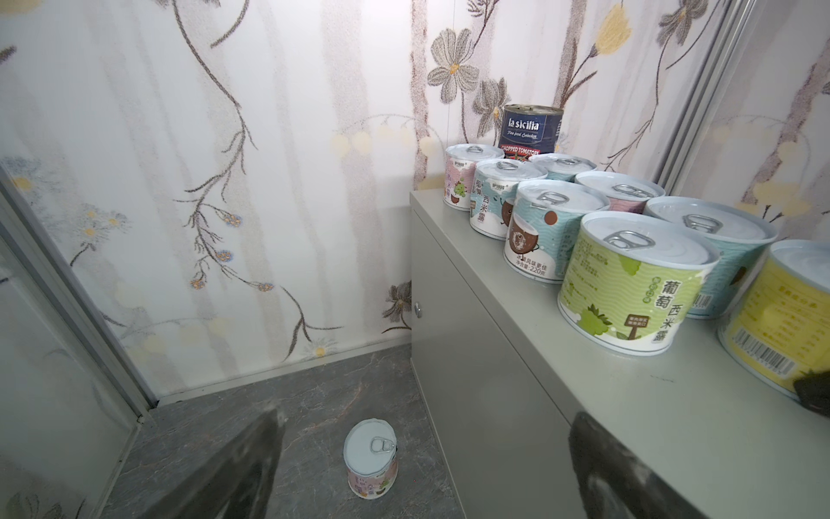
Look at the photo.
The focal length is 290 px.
> Is 400 mm more than the distance from the fingertips to the smooth white lid at [681, 249]?
yes
> Is 100 mm more than the distance from the fingertips to the shiny metal pull-tab at [698, 222]?
no
